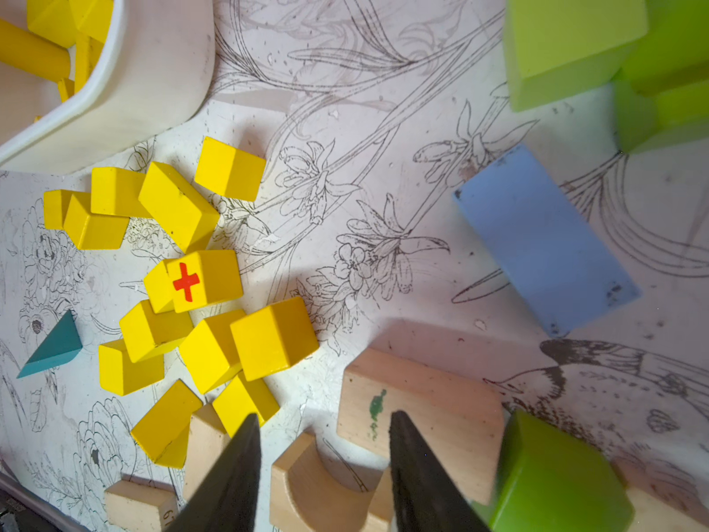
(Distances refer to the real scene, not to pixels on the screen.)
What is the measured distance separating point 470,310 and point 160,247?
0.214 meters

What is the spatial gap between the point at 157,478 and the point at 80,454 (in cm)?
12.2

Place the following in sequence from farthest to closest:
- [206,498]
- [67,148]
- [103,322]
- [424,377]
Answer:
[103,322] → [67,148] → [424,377] → [206,498]

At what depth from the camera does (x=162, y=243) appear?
0.212 metres

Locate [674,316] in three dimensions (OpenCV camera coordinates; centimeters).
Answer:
(10.8, 1.6, 11.4)

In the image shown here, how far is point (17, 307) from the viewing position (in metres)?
0.315

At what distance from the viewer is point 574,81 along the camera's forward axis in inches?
4.25

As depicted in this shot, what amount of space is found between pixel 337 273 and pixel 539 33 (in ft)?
0.375

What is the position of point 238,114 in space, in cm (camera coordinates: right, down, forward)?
(-7.3, -8.8, 17.8)

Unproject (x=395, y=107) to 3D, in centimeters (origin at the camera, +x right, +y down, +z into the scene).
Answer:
(1.9, -7.0, 14.3)

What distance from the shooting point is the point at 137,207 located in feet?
0.651

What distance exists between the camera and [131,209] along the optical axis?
19.5 centimetres

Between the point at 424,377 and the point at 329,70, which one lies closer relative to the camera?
the point at 424,377

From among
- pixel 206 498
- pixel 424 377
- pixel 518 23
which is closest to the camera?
pixel 206 498

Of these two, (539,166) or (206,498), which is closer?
(206,498)

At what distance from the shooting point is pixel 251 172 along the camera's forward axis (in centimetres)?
16.4

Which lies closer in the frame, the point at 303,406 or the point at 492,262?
the point at 492,262

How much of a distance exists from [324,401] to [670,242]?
0.155 metres

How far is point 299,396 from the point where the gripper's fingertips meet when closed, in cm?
8.3

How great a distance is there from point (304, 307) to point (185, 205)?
99 millimetres

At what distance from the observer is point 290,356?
14.1cm

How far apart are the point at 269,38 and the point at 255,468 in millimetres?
197

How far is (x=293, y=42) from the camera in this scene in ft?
0.529

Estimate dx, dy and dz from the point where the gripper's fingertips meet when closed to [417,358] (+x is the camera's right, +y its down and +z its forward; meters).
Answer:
(0.038, -0.008, 0.050)

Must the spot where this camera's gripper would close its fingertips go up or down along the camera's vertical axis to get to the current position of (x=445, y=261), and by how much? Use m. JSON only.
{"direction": "up", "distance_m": 0.051}

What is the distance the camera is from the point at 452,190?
13.7 cm

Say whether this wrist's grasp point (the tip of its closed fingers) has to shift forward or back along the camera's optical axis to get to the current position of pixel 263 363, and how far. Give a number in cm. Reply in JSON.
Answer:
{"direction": "forward", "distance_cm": 4.8}
